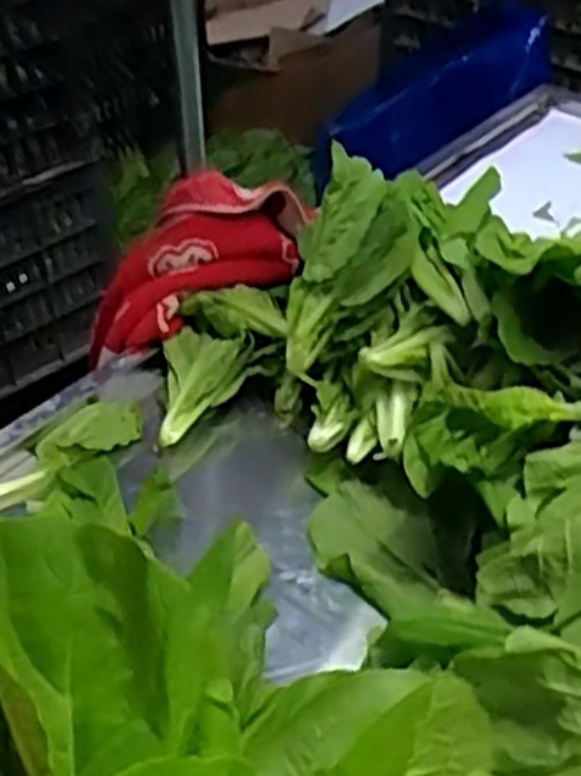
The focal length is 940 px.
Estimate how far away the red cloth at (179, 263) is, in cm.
72.1
